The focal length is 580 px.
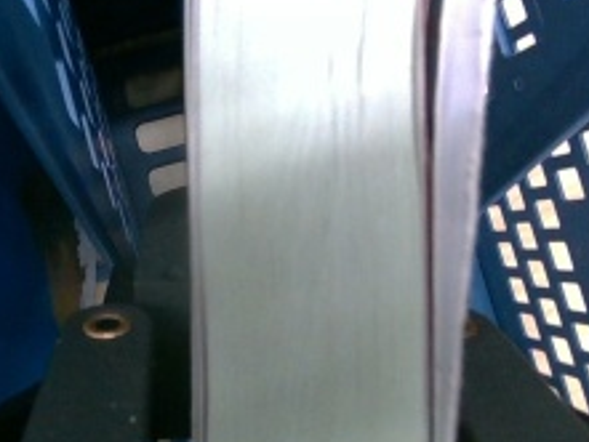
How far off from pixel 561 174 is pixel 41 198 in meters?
0.200

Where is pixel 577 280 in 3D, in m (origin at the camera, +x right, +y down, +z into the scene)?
(0.111, 0.024, 0.255)

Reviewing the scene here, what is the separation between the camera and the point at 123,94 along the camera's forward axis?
0.920 ft

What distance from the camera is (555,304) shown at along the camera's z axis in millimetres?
272

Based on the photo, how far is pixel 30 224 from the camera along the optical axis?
0.615 ft

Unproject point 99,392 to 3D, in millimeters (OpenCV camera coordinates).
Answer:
(-22, 20, 64)

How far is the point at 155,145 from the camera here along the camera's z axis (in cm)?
28.2

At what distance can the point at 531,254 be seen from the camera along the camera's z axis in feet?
0.909

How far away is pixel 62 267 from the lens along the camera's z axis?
0.219m

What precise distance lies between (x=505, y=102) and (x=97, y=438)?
93mm

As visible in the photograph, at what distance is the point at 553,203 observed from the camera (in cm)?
26.1

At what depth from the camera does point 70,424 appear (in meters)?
0.058

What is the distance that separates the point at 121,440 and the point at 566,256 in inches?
9.32

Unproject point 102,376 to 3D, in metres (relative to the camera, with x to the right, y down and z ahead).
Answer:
(-0.023, 0.019, 0.067)

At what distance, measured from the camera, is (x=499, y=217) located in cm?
29.1
